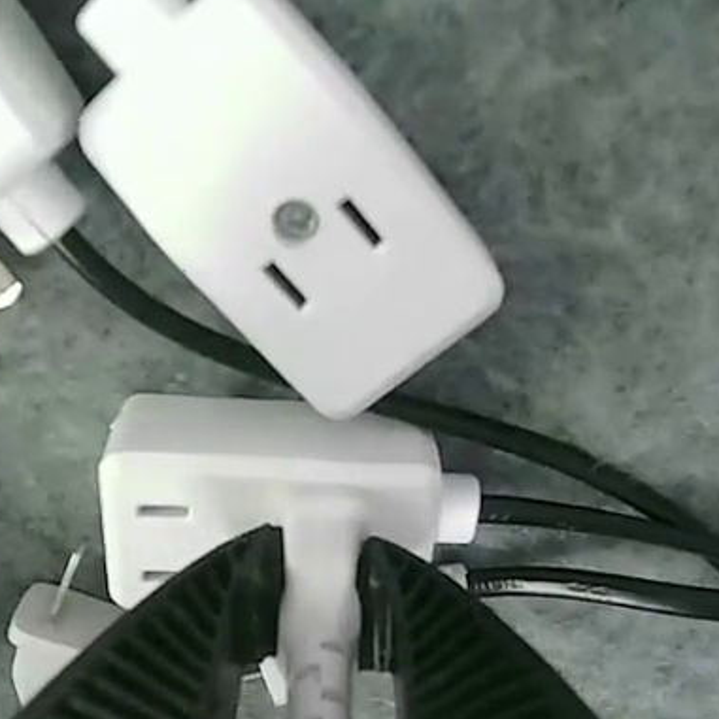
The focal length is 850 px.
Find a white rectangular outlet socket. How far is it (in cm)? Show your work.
Position in the image: (234, 159)
Endpoints: (166, 254), (368, 93)
Size in pixels = √((368 - 166)² + (254 - 93)²) = 258 px
True size ≈ 3.5 cm
Distance = focal length × true size / size in pixels = 850 × 3.5 / 258 = 11.5 cm
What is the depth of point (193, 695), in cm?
9.6
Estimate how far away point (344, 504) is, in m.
0.145
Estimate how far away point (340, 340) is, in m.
0.123
